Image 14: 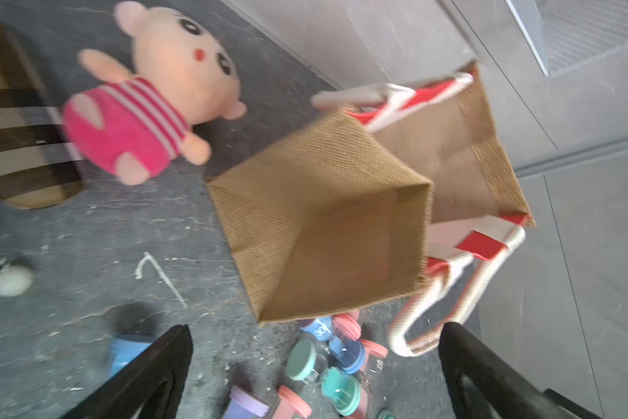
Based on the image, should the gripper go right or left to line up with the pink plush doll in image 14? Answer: Left
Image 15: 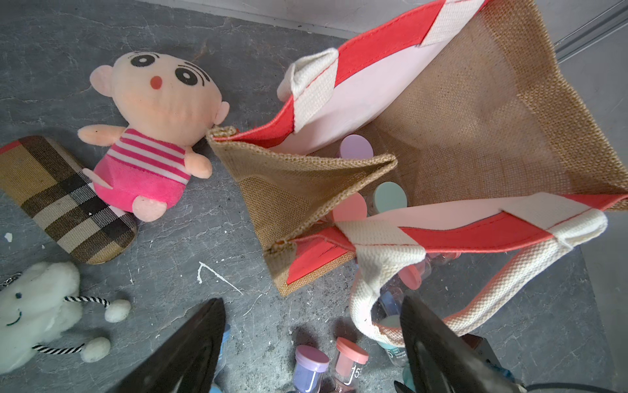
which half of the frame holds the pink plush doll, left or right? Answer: Left
